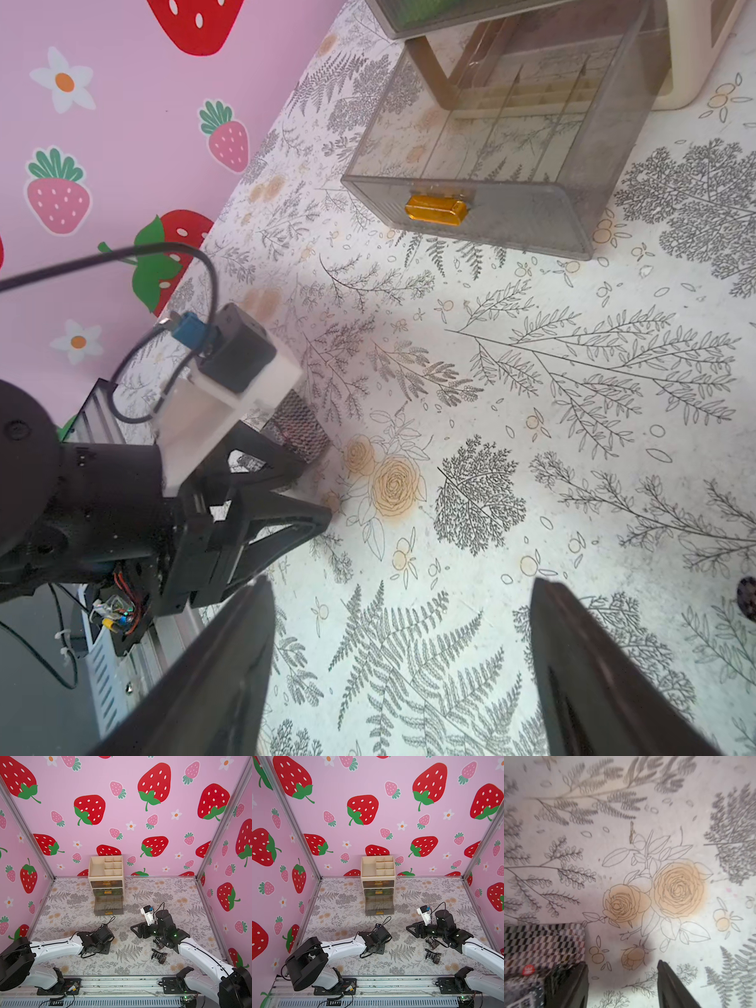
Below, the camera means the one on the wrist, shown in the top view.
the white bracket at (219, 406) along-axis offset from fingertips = 126 mm
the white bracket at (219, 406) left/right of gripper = left
